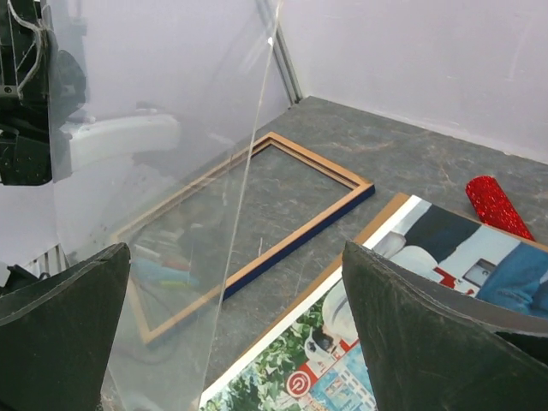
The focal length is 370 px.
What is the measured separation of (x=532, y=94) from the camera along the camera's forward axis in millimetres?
538

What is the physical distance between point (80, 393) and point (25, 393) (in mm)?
30

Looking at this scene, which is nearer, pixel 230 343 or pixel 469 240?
pixel 469 240

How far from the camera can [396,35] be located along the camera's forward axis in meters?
0.660

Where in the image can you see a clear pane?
[158,171]

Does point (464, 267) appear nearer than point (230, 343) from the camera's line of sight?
Yes

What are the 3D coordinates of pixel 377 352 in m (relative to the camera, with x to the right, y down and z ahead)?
(0.031, 0.045, 0.115)

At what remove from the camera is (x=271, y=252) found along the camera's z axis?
1.897ft

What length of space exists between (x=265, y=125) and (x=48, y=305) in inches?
35.40

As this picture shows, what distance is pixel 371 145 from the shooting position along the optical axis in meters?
0.731

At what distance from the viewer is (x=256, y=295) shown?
21.62 inches

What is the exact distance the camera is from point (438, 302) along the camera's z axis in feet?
0.289

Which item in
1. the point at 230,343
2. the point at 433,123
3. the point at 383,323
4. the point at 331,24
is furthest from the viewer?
the point at 331,24

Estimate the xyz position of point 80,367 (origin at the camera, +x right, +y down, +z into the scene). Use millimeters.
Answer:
(-54, 46, 98)

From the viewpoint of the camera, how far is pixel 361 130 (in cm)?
78.2

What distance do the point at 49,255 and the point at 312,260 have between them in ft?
2.149

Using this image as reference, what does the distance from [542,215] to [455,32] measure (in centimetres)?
28.5

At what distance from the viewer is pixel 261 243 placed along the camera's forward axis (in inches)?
24.80
